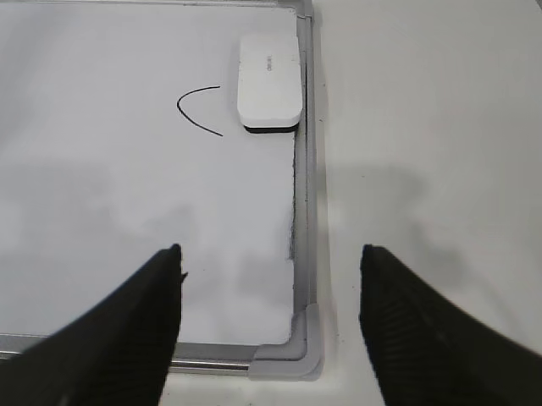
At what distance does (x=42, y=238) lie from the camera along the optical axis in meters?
0.333

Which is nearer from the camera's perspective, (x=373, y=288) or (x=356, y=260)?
(x=373, y=288)

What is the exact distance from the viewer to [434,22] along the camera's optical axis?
51.4 cm

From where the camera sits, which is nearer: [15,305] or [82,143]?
[15,305]

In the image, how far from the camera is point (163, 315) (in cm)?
10.0

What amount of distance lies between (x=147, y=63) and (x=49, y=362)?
43.5cm

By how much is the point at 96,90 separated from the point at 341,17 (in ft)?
0.998

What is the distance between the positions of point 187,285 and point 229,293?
0.032 metres

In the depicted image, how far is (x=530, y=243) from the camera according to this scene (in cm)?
34.2

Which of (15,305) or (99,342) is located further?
(15,305)

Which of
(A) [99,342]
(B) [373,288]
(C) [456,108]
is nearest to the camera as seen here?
(A) [99,342]

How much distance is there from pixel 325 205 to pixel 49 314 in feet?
0.743

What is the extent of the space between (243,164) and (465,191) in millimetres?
199

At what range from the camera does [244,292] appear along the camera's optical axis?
308 millimetres

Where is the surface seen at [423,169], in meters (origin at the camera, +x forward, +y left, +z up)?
(0.385, -0.139, 0.016)

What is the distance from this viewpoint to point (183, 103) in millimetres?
422

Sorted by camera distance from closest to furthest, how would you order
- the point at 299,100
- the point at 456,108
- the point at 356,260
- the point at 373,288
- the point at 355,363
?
the point at 373,288 < the point at 355,363 < the point at 356,260 < the point at 299,100 < the point at 456,108

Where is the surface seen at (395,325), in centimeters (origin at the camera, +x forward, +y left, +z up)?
(9.5, -2.8, -3.1)

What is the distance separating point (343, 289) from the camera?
0.318 metres

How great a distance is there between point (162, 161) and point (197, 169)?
1.37 inches

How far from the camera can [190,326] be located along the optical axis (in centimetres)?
29.3

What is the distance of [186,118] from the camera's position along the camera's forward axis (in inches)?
16.14

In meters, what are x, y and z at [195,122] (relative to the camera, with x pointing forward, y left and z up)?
(0.407, 0.076, 0.064)
